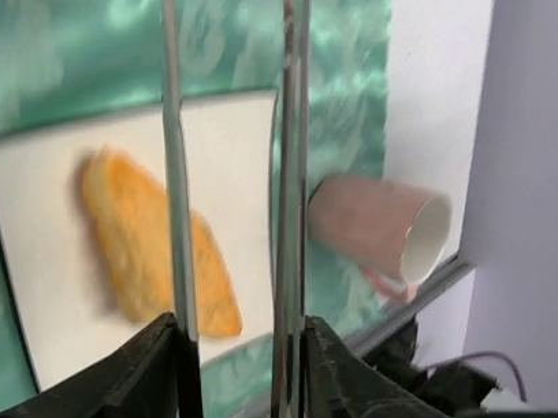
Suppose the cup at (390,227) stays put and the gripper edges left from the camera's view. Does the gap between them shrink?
No
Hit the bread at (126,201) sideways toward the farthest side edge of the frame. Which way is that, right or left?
Right
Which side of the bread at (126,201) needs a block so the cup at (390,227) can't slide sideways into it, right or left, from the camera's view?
Right
